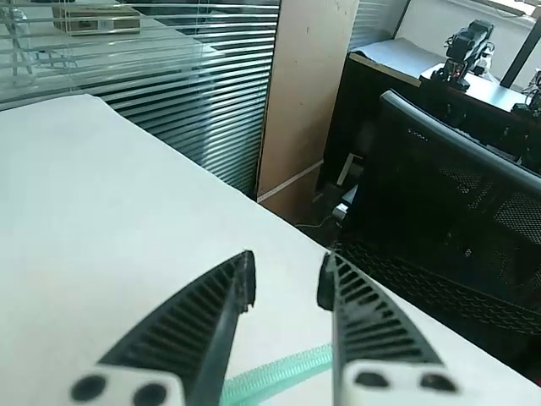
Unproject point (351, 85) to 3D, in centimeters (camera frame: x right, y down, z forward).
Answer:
(28.6, -46.2, 150.4)

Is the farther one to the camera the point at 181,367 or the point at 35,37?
the point at 35,37

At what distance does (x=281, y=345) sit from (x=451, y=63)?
3.065ft

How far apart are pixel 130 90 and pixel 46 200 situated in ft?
1.231

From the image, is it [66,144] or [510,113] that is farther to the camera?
[510,113]

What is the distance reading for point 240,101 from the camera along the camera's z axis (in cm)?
105.8

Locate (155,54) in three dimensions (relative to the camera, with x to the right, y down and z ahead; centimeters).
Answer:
(-24.8, -29.9, 76.9)

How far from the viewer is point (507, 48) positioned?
4.807 ft

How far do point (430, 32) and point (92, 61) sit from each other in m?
1.462

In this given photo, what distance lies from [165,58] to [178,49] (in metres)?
0.039

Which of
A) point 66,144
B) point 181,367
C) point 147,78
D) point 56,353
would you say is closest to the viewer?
point 181,367

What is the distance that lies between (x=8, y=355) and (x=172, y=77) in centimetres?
65.0

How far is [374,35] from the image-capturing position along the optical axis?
5.126 feet

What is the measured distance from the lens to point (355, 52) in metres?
1.447

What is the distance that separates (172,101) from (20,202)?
482 mm

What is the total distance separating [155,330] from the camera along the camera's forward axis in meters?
0.092

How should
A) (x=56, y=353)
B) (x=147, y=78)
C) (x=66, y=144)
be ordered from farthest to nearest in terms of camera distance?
(x=147, y=78) → (x=66, y=144) → (x=56, y=353)

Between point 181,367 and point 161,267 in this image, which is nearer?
point 181,367

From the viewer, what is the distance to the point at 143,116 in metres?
0.822

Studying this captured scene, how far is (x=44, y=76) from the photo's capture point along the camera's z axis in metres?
0.619

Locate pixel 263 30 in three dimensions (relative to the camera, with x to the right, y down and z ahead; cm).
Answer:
(-4.0, -44.6, 98.5)

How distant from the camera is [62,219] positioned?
44.5 cm

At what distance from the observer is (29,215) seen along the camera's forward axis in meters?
0.439
